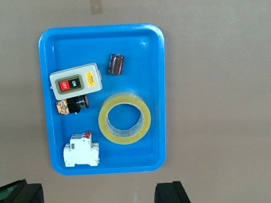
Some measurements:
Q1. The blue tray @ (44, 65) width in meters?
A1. 0.264 meters.

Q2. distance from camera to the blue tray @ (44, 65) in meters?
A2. 0.536 meters.

